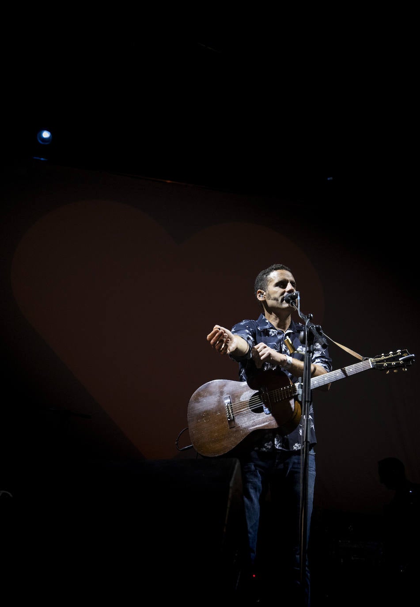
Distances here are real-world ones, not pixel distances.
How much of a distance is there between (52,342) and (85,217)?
130 cm

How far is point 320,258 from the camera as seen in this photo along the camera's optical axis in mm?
4430

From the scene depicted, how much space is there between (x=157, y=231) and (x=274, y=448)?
260 centimetres

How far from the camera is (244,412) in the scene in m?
2.61

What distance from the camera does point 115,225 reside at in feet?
13.8

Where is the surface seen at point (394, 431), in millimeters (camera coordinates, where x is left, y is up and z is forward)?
(-1766, -1230, 3943)

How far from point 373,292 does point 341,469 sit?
71.9 inches

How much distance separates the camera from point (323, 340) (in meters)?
2.16

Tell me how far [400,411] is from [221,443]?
2273 mm

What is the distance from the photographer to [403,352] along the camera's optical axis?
2598mm

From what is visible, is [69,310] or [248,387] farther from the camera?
[69,310]

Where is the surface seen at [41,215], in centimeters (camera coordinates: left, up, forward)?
(166, 86, 405)

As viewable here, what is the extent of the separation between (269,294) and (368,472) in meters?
2.07

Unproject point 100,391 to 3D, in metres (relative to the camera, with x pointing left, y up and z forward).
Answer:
(1.01, -0.82, 3.83)

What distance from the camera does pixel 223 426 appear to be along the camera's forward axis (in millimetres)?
2635

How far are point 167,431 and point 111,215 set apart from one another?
222cm

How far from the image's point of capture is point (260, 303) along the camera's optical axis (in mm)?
3236

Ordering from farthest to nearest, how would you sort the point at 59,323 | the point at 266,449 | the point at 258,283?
the point at 59,323, the point at 258,283, the point at 266,449

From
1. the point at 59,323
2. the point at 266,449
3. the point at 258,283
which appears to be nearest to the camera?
the point at 266,449

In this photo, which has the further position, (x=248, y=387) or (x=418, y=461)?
(x=418, y=461)

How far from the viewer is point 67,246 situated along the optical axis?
4.07 meters

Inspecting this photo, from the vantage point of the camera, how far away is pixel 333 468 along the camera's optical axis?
3.82 meters

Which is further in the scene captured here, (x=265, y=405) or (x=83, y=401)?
(x=83, y=401)
